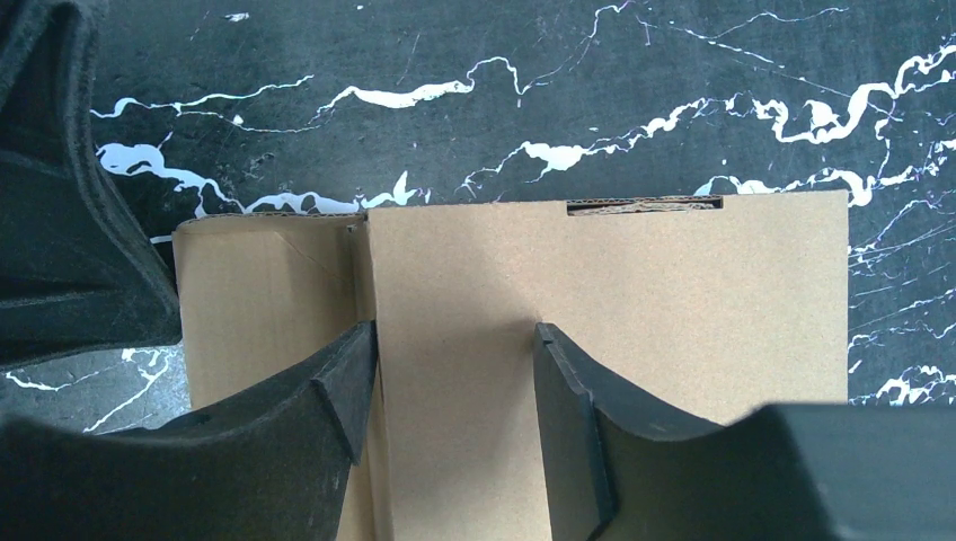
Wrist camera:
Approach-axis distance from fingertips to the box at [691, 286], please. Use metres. Around 0.017 m forward.
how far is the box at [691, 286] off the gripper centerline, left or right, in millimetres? Something like 78 mm right.
